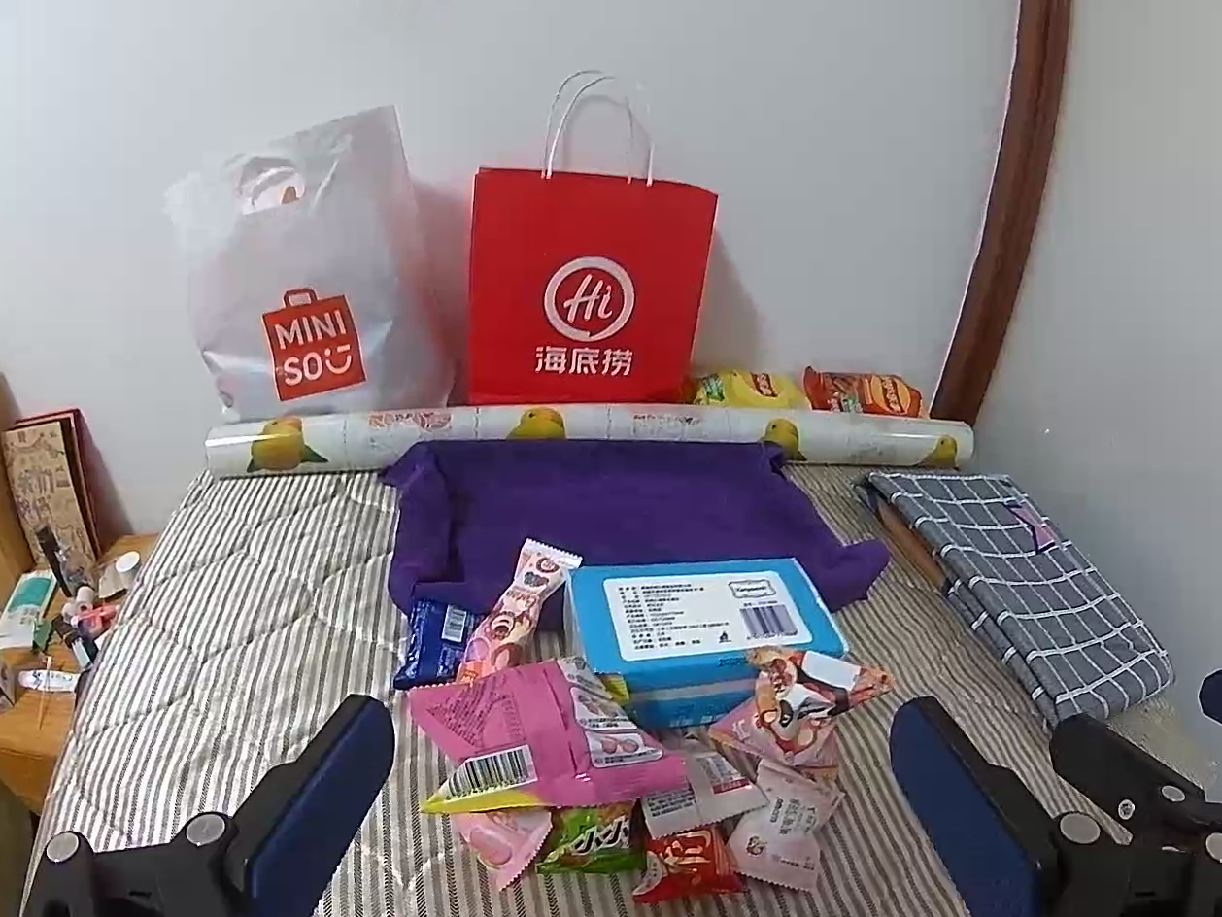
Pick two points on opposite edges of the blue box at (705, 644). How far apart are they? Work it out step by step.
Real span ≈ 9.9 cm
Edge pixels: (701, 563), (709, 722)
Apparent span = √((709 − 701)² + (722 − 563)²) = 159 px
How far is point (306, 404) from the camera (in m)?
0.485
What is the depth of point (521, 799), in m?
0.206
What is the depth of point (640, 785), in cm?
22.1
